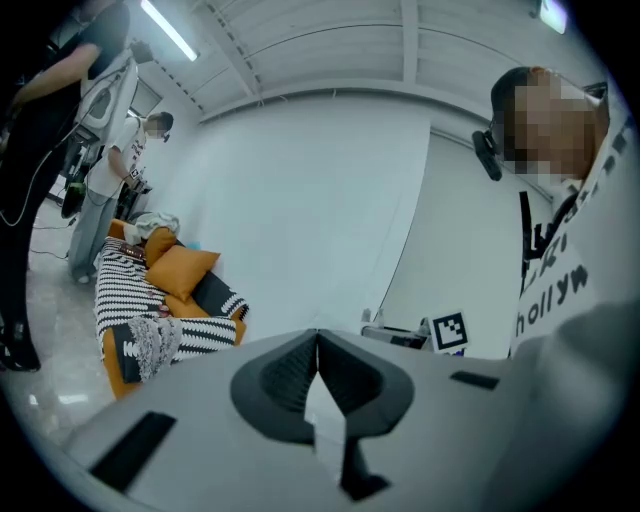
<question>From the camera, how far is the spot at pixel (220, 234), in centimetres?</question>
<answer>103.0 centimetres.</answer>
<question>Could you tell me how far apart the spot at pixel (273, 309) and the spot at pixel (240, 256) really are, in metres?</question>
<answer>Looks like 0.418 metres.</answer>
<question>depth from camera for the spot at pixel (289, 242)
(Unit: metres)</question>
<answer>It's 0.846 metres away.</answer>
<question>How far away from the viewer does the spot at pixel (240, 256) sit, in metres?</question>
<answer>I'd say 0.923 metres.</answer>
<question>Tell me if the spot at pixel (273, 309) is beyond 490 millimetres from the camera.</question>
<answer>yes</answer>
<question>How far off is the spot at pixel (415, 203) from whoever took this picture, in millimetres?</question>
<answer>Estimated at 703 millimetres.</answer>
